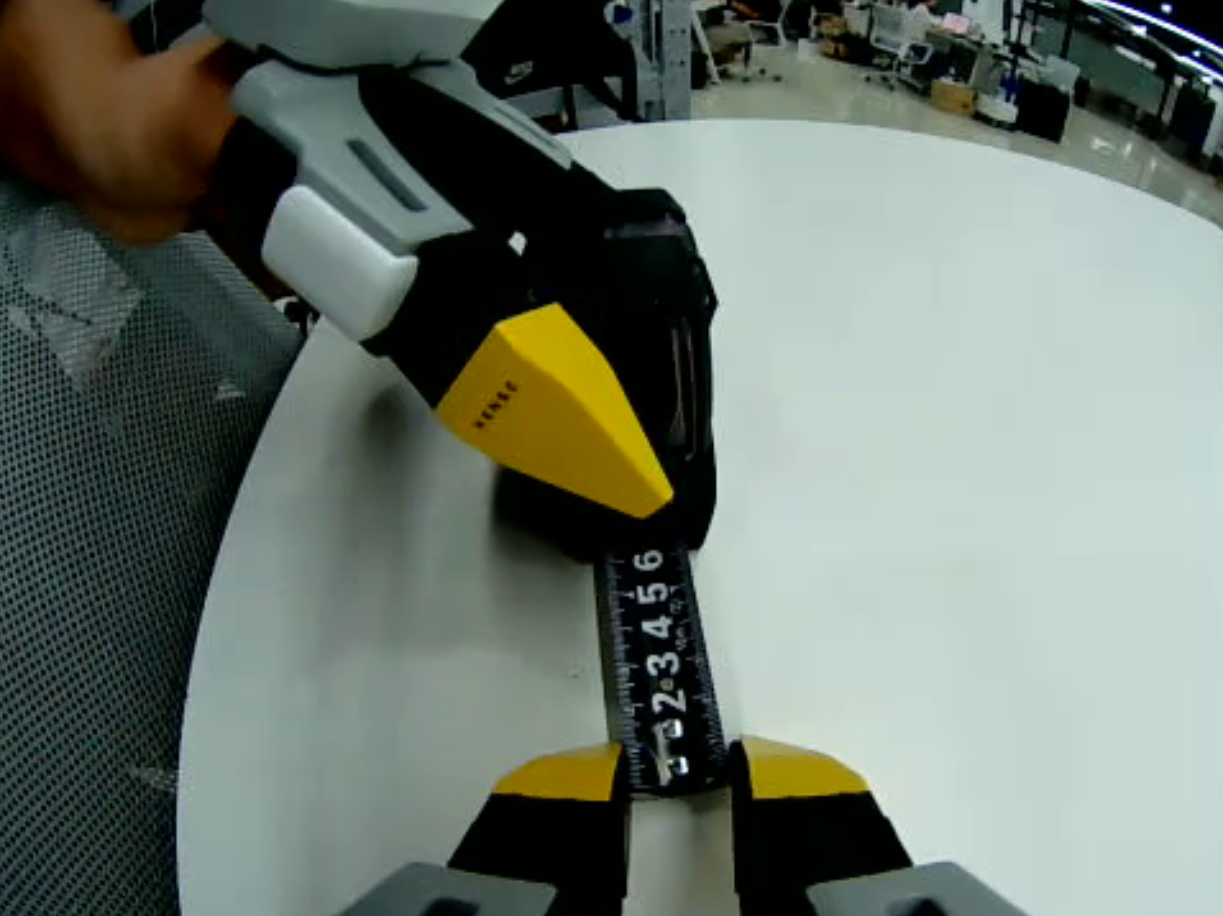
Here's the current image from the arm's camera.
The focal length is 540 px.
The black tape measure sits 0.12 m from the camera.
